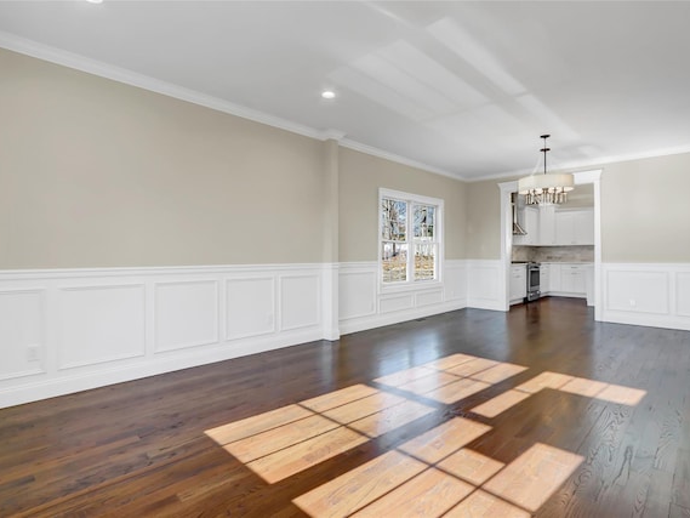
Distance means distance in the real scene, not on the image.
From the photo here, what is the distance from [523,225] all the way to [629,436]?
766 centimetres

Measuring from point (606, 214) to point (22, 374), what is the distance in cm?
763

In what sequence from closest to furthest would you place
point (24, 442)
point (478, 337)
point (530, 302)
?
point (24, 442) → point (478, 337) → point (530, 302)

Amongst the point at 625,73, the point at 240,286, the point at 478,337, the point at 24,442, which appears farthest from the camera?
the point at 478,337

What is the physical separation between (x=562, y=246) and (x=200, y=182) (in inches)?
374

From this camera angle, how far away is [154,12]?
8.38 feet

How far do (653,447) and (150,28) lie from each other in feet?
13.8

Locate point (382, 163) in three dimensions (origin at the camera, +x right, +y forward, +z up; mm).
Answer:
(585, 6011, 1486)

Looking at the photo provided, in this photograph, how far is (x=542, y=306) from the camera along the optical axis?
8208 millimetres

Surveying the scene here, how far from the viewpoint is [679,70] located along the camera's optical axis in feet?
10.7

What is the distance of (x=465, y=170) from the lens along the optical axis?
23.8 feet

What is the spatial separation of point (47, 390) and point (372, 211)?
428 centimetres

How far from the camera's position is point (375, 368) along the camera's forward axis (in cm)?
382

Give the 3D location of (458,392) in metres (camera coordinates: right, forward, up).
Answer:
(0.93, 3.16, -1.09)

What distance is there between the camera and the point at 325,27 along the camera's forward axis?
8.80 feet

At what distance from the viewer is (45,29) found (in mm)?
2769

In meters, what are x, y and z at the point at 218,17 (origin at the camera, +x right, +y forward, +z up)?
(-0.84, 2.60, 1.61)

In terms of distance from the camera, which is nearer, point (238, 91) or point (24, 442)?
point (24, 442)

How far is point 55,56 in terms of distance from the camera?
3042 mm

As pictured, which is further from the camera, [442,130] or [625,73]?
[442,130]

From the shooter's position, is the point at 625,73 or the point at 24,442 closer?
the point at 24,442

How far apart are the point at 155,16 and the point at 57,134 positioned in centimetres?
128

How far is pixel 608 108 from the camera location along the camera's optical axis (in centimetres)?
411
